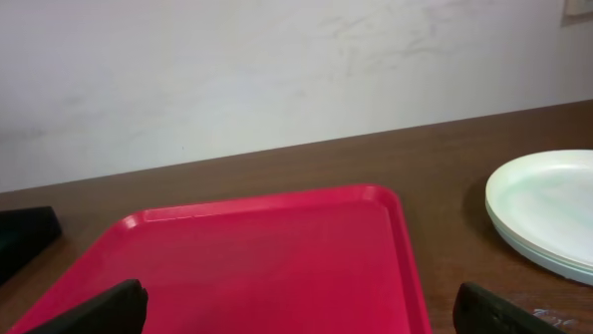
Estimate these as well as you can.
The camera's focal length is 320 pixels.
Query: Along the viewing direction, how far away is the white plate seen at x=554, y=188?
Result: about 35.2 cm
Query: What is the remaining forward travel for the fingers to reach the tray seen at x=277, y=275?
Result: about 19.5 cm
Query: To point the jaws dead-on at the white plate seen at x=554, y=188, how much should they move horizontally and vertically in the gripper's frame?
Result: 28.0 cm right, then 8.5 cm down
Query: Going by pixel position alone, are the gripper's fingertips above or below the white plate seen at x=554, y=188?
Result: below
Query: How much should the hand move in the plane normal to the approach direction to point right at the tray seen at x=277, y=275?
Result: 2.3 cm left, then 16.3 cm down
